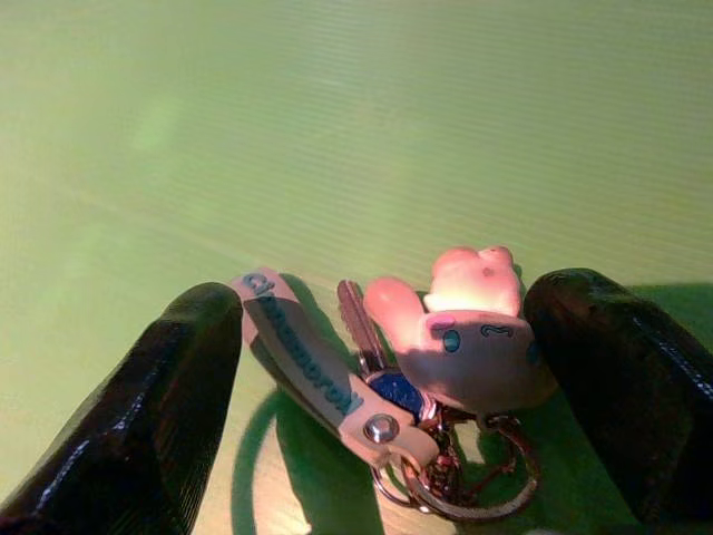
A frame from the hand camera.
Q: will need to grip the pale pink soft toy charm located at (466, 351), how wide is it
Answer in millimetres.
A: 28 mm
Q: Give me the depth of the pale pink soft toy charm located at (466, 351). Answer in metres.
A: 0.095 m
